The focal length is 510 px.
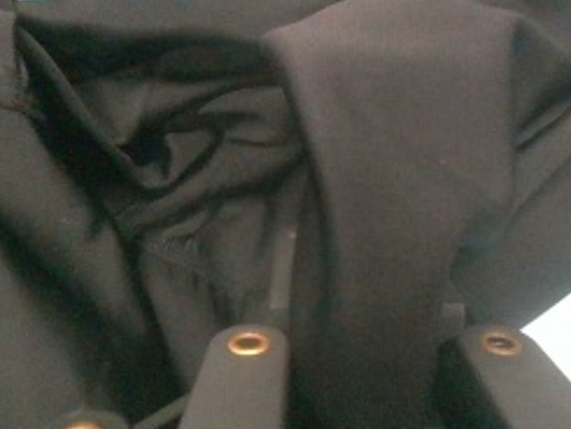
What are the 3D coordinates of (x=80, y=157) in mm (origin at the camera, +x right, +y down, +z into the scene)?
(-69, -19, 172)

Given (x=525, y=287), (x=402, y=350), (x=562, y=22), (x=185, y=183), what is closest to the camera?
(x=402, y=350)

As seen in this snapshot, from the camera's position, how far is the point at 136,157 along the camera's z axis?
0.578 feet

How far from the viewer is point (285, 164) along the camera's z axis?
17.1 centimetres

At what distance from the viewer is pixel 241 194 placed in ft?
0.577

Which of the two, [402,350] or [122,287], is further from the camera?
[122,287]

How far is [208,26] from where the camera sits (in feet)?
0.545

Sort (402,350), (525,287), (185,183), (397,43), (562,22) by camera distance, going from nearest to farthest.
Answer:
(402,350) < (397,43) < (525,287) < (562,22) < (185,183)

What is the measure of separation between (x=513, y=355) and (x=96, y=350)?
0.432 feet

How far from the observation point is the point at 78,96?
174 mm

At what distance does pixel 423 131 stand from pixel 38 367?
117 mm

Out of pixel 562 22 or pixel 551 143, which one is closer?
pixel 551 143

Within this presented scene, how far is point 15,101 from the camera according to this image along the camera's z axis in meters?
0.161

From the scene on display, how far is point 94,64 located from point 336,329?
0.440 feet

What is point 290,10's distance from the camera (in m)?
0.166

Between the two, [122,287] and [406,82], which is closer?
[406,82]

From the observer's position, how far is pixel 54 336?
0.148 meters

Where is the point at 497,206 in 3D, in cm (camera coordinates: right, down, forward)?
(4.1, -0.2, 9.6)

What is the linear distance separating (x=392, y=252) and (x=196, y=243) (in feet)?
0.323

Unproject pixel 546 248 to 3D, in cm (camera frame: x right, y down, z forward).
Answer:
(6.6, 0.9, 12.6)

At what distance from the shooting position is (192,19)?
0.166 meters

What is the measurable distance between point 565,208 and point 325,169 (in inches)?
2.91

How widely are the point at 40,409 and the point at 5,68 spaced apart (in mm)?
105
